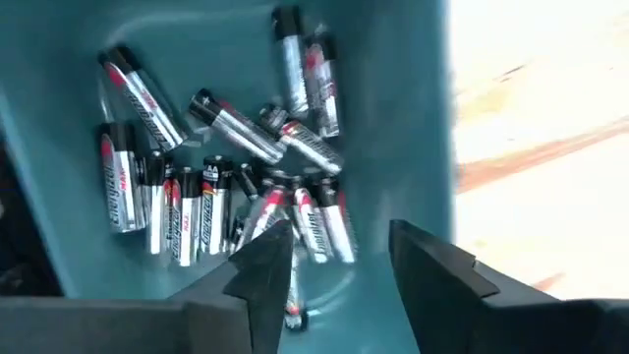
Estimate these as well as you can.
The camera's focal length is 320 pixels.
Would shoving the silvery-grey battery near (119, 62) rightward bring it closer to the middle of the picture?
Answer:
Yes
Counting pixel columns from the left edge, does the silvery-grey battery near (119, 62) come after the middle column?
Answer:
No
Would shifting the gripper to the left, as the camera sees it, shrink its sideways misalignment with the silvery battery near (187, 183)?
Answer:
Yes
